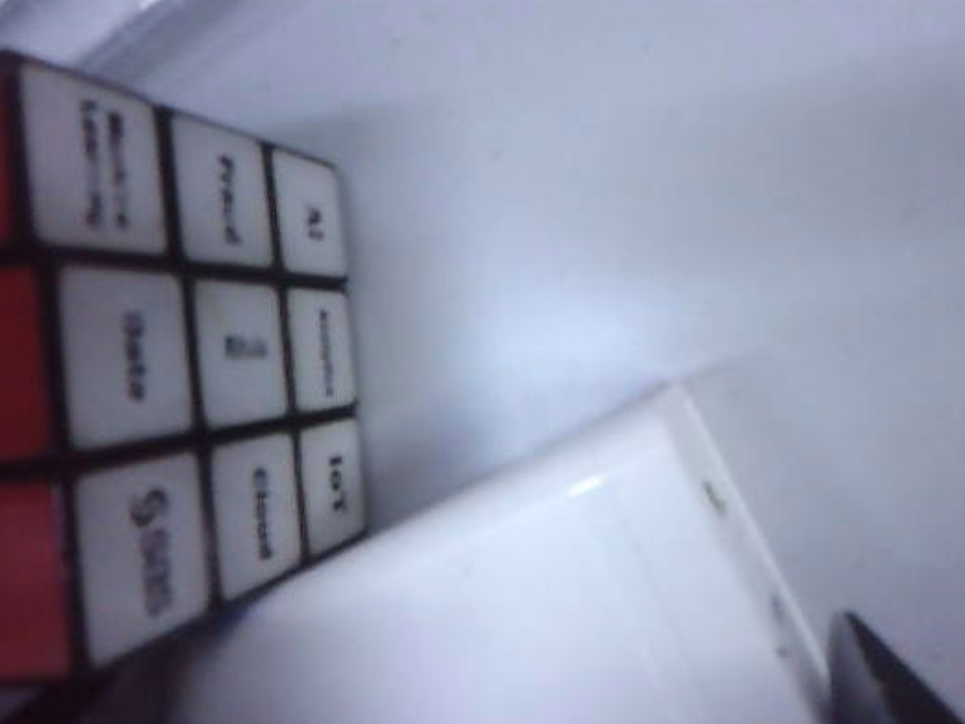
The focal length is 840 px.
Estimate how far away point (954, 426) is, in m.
0.112
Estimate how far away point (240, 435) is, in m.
0.101
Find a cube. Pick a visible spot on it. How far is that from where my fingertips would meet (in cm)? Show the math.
Where the fingertips would meet: pixel (497, 625), depth: about 9.5 cm
Cube: pixel (175, 359), depth: about 9.2 cm
Forward = object depth - fingertip depth = 9.2 - 9.5 = -0.3 cm
Right of the fingertips: about -3.5 cm
Down from the fingertips: about -3.0 cm
Total distance = sqrt(forward^2 + right^2 + down^2) = sqrt((-0.3)^2 + (-3.5)^2 + (-3.0)^2) = 4.6 cm
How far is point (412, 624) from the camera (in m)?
0.084
